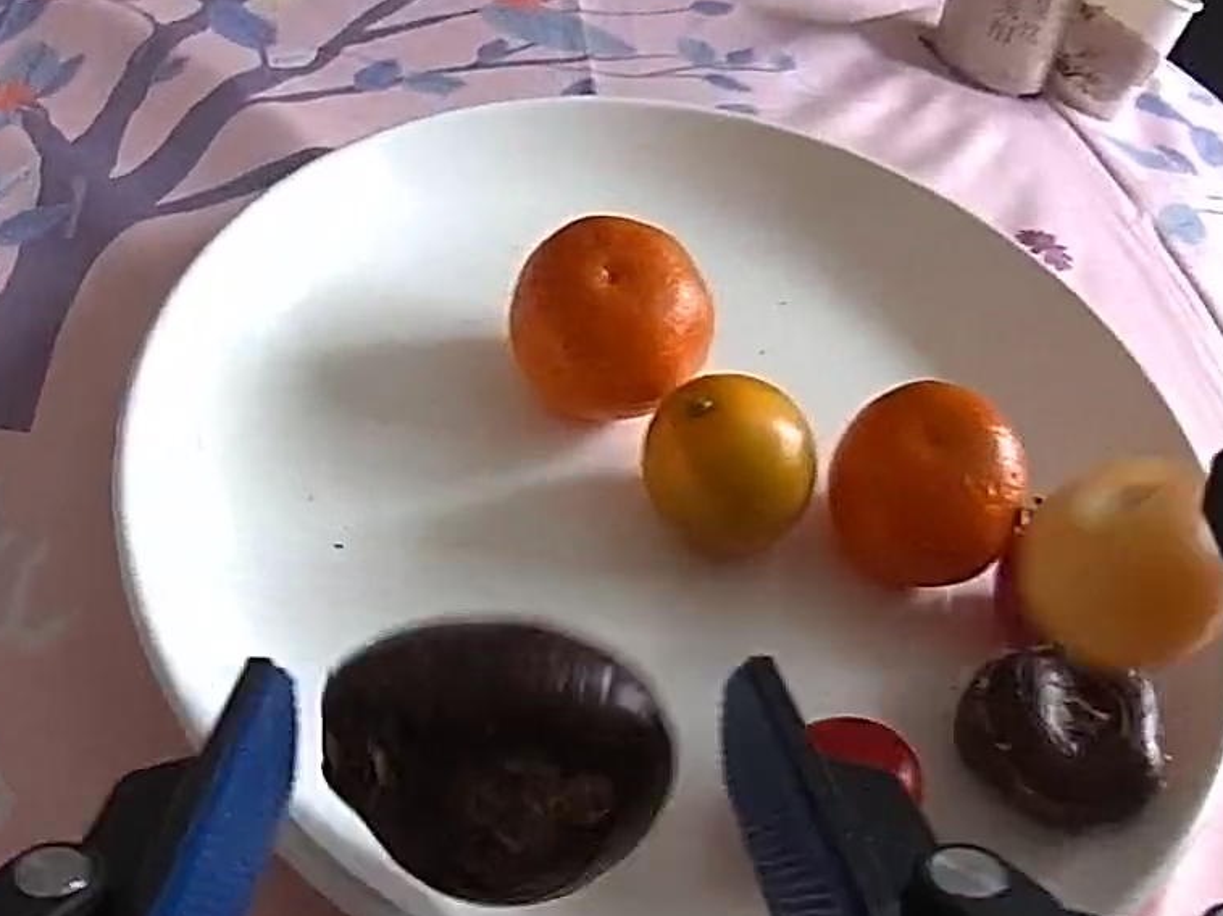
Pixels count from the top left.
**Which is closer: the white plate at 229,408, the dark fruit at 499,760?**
The dark fruit.

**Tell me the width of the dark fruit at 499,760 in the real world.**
4.3 centimeters.

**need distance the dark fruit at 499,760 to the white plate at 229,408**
12.2 centimeters.

